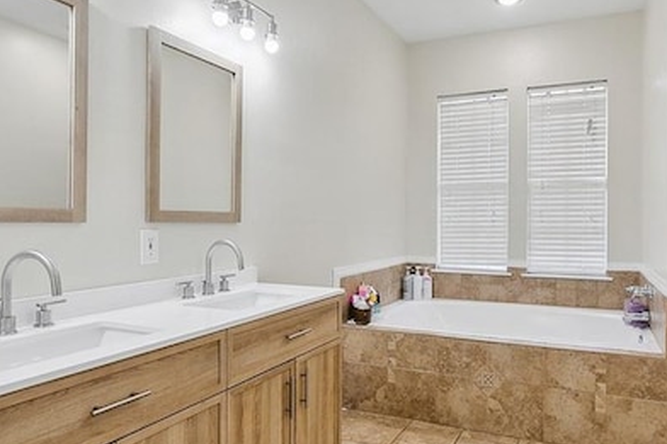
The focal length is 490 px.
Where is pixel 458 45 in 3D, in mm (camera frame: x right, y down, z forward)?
(1021, -1415, 3952)

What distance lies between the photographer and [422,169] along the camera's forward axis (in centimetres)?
408

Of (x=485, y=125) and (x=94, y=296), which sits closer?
(x=94, y=296)

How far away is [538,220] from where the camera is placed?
361 centimetres

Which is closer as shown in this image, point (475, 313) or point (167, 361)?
point (167, 361)

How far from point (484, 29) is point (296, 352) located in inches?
123

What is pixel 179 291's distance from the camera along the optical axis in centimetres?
191

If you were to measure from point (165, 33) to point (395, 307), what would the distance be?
2.43 m

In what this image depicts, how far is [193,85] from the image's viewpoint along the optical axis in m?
2.04

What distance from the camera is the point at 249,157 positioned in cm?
232

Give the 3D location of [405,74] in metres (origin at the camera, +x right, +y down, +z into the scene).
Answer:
(0.62, -1.22, 4.12)

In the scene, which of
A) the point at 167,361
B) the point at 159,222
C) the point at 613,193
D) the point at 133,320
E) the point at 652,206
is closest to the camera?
the point at 167,361

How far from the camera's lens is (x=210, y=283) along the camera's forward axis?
1977 mm

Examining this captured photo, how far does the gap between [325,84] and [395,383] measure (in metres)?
1.81

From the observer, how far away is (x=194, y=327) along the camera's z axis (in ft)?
4.44

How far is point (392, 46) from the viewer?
12.7 feet

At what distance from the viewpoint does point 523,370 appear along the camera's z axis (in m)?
2.50

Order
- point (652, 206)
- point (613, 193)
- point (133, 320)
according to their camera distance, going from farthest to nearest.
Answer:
point (613, 193), point (652, 206), point (133, 320)

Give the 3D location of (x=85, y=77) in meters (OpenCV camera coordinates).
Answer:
(-0.75, -0.44, 1.62)

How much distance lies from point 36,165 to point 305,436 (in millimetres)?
1232

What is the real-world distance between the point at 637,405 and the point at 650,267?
3.19 feet

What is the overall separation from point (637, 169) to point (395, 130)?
1793 millimetres

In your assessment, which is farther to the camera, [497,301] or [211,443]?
[497,301]
